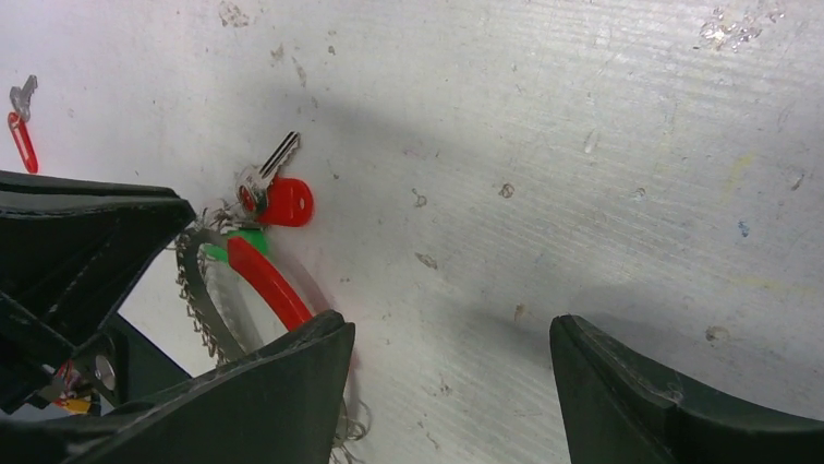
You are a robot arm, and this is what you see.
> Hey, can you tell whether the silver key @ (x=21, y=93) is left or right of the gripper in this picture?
left
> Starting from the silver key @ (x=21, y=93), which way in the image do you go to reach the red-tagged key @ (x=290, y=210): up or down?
down
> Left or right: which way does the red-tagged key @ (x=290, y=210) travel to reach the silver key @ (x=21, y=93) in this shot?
left
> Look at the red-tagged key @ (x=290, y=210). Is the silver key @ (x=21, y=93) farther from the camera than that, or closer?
farther
